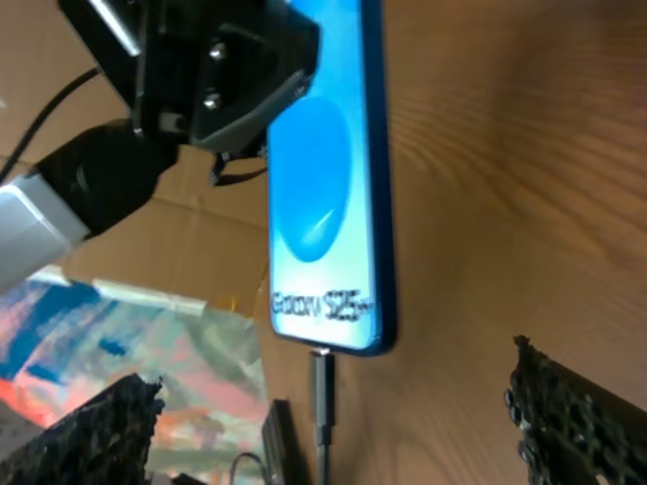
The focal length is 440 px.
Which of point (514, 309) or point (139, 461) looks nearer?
point (139, 461)

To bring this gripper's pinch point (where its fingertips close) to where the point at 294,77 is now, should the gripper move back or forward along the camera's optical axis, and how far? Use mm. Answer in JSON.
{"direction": "forward", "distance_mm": 48}

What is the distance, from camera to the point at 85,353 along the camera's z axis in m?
0.94

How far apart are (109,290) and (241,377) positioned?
1.226 ft

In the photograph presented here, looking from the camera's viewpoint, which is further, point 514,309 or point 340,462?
point 340,462

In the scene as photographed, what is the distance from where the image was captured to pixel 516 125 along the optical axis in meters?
0.34

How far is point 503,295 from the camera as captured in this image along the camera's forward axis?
1.022 feet

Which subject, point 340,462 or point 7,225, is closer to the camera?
point 7,225

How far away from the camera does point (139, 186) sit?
28.0cm

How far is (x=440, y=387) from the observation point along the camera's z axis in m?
0.35

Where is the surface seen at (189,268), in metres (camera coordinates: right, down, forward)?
(-0.284, 0.056, 0.920)

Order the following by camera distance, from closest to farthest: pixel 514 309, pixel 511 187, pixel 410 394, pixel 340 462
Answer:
pixel 514 309 → pixel 511 187 → pixel 410 394 → pixel 340 462

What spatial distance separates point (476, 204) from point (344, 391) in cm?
25.5

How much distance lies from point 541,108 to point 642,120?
83mm

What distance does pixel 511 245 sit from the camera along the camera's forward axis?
12.48 inches

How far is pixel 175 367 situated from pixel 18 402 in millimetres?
343

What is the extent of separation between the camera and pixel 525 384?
0.09 metres

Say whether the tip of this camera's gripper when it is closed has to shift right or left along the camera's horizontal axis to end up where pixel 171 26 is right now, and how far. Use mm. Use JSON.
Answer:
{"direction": "left", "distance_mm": 64}

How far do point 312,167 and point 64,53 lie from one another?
2.555 feet

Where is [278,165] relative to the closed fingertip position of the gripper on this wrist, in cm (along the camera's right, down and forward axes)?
(-1.5, -6.3, 6.9)

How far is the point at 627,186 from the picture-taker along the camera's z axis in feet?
0.81

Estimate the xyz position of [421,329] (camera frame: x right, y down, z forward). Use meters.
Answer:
(0.086, 0.077, 0.390)

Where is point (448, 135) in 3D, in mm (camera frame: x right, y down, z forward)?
(123, -106, 432)

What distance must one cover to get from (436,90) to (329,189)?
0.39m

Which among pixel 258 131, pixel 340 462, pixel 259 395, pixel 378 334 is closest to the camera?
pixel 378 334

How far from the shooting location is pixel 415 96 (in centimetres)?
51.6

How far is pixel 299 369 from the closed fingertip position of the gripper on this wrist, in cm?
55.2
